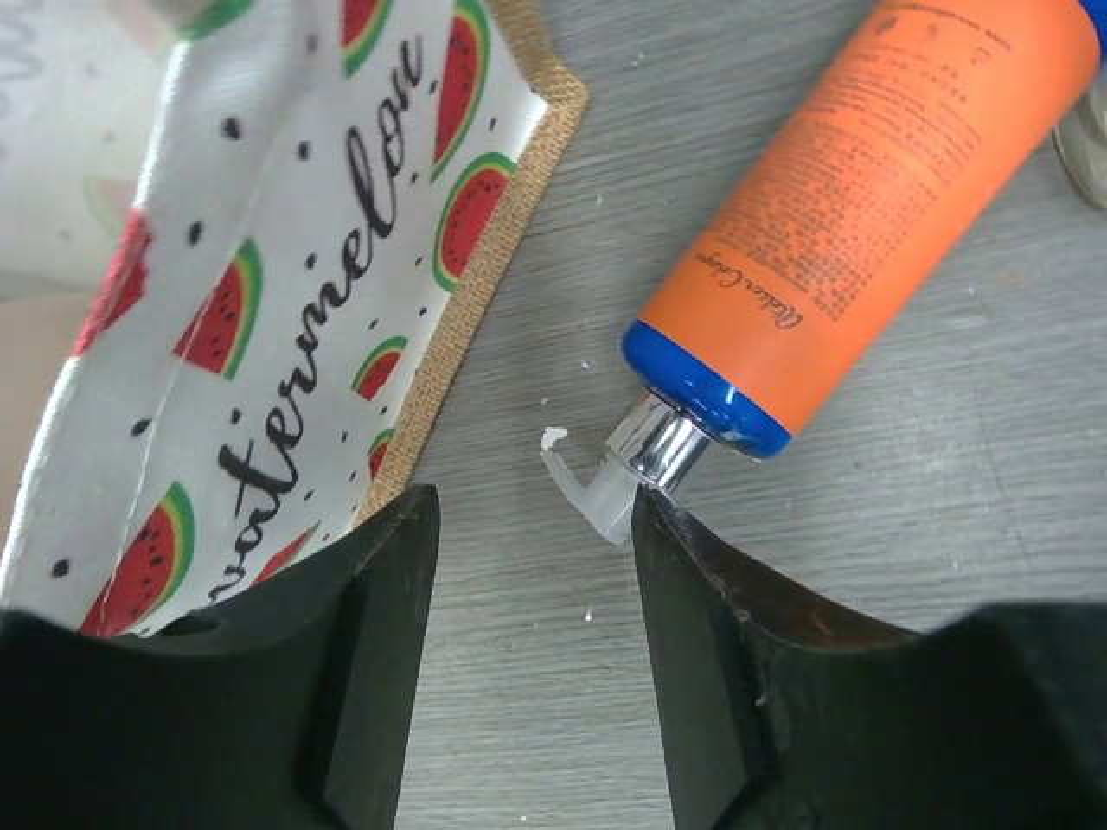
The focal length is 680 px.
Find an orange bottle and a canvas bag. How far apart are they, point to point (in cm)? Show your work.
Orange bottle: pixel (943, 90), depth: about 15.6 cm
Canvas bag: pixel (351, 156), depth: about 13.9 cm
Gap in the image plane: about 13.4 cm
Depth gap = 15.6 - 13.9 = 1.7 cm
Total distance = sqrt(gap in the image plane^2 + depth gap^2) = sqrt(13.4^2 + 1.7^2) = 13.5 cm
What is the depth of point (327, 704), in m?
0.08
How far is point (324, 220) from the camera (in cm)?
13.9
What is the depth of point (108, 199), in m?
0.23
